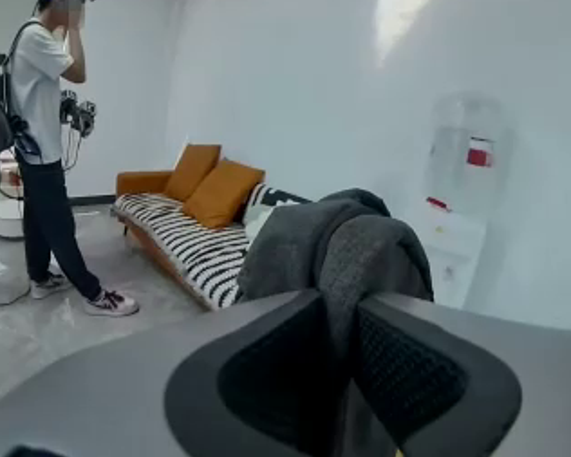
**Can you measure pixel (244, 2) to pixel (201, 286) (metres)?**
Close to 2.03 metres.

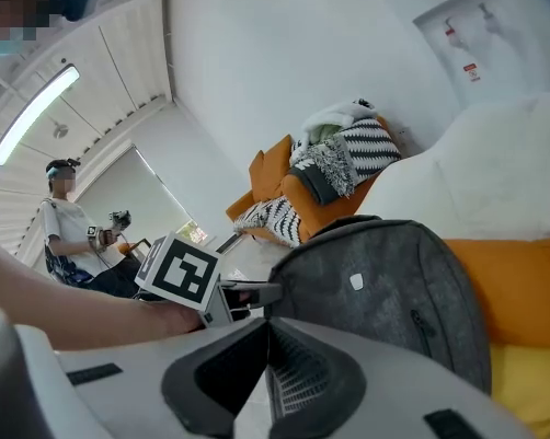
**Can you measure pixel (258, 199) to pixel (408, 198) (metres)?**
Close to 1.62 metres.

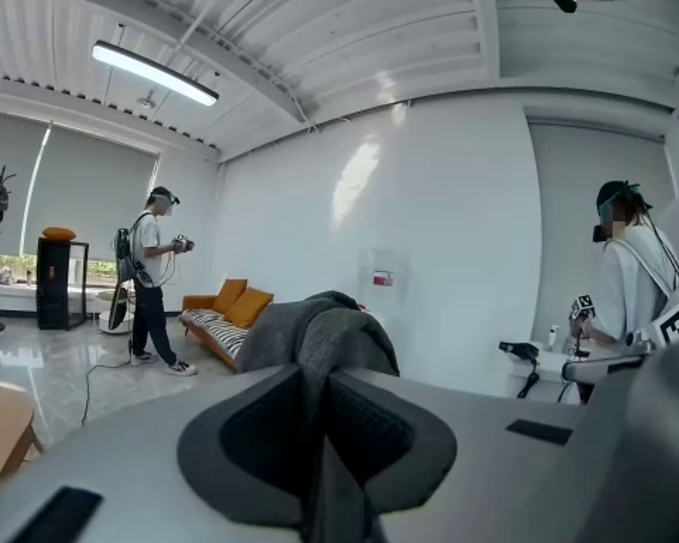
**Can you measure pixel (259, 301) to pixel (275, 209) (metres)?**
Close to 1.09 metres.

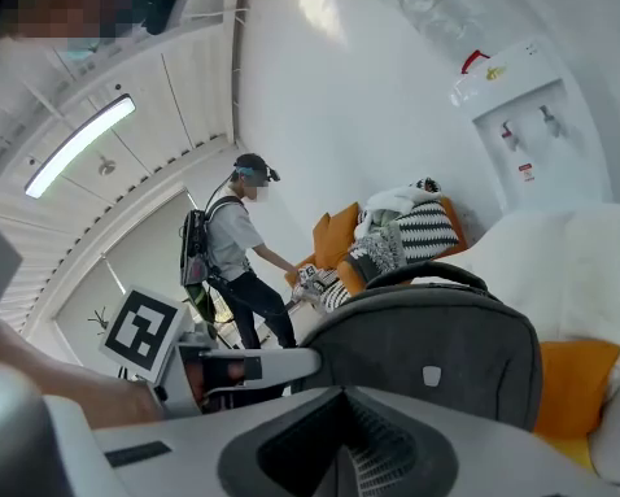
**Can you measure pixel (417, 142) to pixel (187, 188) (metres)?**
Close to 3.09 metres.

